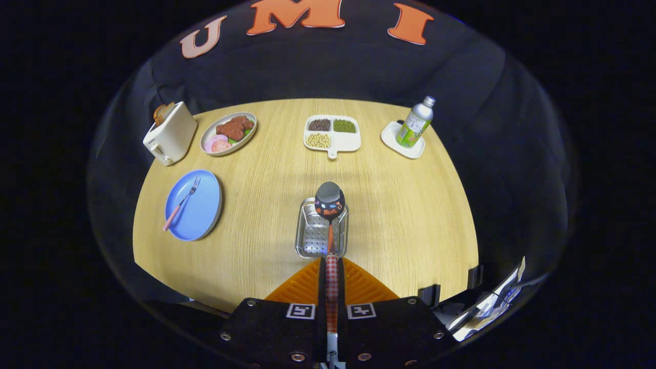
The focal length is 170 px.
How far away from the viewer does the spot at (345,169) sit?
~38.6 centimetres
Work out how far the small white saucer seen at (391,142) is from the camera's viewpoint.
~42.8 centimetres
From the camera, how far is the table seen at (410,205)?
~34.9 centimetres
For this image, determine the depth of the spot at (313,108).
~50.5 centimetres
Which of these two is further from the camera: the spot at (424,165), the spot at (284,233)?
the spot at (424,165)
